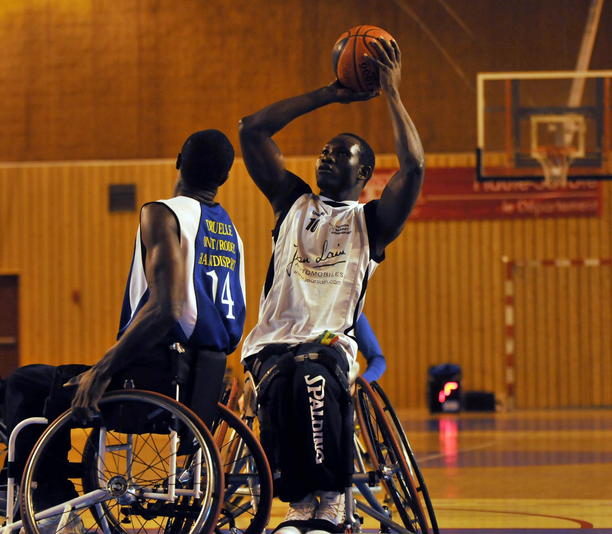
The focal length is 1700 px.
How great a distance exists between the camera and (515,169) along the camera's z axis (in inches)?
836

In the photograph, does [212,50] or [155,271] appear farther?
[212,50]

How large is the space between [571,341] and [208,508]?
1824cm

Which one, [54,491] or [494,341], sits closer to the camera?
[54,491]

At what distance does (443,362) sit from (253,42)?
5.25 metres

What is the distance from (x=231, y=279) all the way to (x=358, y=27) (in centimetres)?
182

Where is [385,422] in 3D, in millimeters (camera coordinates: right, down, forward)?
(274, 531, 5820)

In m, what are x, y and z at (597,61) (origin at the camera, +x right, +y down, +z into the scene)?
(3.97, -2.81, 23.16)

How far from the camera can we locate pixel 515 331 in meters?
23.0

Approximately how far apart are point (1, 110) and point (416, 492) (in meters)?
19.3

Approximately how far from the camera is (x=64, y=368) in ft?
17.7

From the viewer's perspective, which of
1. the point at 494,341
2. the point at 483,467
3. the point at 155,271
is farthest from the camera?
the point at 494,341

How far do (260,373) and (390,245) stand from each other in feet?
56.1

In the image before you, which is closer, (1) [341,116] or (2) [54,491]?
(2) [54,491]

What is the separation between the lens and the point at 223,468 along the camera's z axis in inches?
200

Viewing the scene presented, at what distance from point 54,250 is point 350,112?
457 cm

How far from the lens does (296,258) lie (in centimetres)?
649

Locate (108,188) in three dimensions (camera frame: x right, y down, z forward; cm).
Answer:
(-276, -110, 2370)

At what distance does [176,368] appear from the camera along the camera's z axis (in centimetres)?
546

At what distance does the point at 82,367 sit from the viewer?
17.9 ft

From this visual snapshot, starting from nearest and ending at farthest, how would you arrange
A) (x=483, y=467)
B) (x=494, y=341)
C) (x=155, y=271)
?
(x=155, y=271)
(x=483, y=467)
(x=494, y=341)

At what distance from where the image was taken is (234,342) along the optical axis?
19.0 feet

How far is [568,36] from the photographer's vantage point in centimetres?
2333
